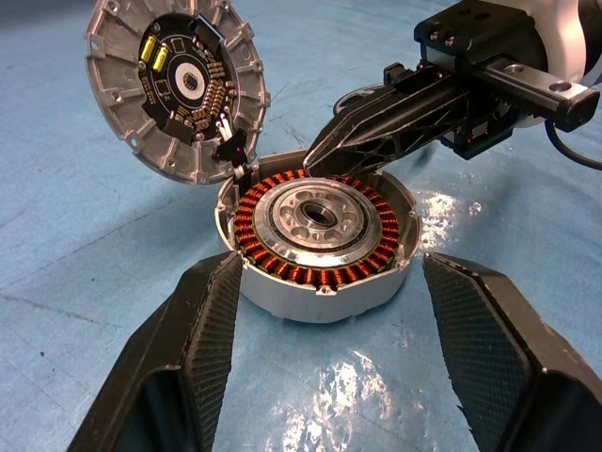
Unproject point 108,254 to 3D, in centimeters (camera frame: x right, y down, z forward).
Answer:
(-9.6, 1.3, 18.3)

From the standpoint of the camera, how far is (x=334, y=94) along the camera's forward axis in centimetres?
33.6

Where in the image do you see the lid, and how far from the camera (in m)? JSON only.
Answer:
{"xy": [178, 86], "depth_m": 0.159}

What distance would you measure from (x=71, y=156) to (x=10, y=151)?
0.039 m

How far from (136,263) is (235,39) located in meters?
0.119

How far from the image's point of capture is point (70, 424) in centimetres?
12.9

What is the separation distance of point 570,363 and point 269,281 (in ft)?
0.320

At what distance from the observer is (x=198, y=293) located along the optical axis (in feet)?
0.253

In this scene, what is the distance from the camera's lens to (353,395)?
0.144 metres

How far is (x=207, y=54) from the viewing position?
6.73 inches

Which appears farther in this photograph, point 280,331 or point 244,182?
point 244,182

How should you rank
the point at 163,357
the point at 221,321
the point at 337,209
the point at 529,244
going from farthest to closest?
the point at 529,244
the point at 337,209
the point at 221,321
the point at 163,357

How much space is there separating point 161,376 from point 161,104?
12.5 cm

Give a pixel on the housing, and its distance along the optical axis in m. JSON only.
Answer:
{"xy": [321, 244], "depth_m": 0.160}

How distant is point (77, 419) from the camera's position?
0.428 ft

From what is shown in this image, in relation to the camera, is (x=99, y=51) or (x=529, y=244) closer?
(x=99, y=51)

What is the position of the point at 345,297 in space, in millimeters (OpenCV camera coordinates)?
(17, 26, 144)

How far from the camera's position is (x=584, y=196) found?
0.249 metres

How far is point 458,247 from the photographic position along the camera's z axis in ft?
0.682
